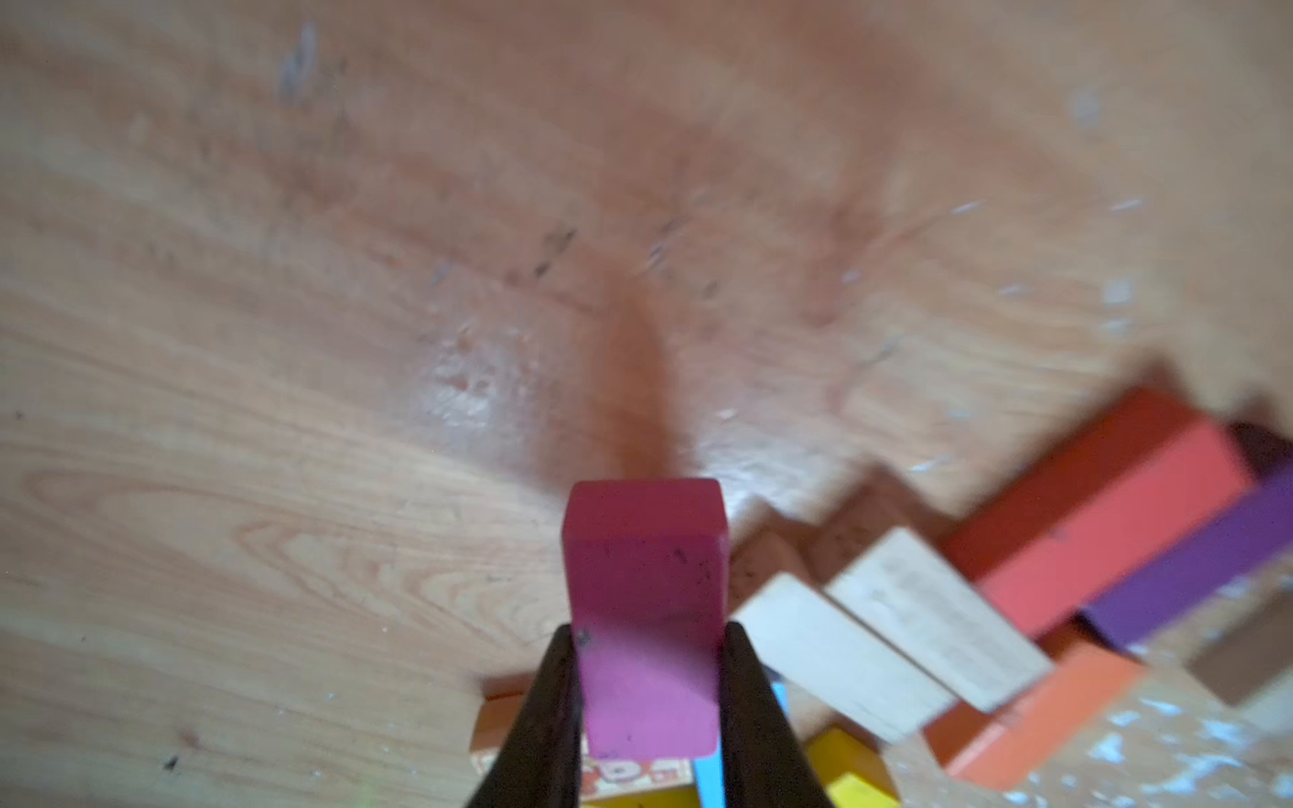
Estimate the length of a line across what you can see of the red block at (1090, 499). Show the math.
Real size ≈ 3.5 cm
Edge pixels: (1054, 452), (1141, 565)
Size in the image = √((1141 - 1054)² + (565 - 452)²) = 143 px
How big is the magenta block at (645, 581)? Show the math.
Real size ≈ 5.9 cm
Edge pixels: (644, 481), (649, 759)
Size in the image = √((649 - 644)² + (759 - 481)²) = 278 px
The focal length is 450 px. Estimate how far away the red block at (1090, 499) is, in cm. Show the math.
Depth = focal length · real size / size in the image = 450 · 3.5 / 143 = 11.0 cm
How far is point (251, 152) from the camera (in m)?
0.082
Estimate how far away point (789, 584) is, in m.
0.111
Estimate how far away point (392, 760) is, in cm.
14.6
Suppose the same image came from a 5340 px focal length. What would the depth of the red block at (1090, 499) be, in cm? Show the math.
Depth = focal length · real size / size in the image = 5340 · 3.5 / 143 = 130.7 cm
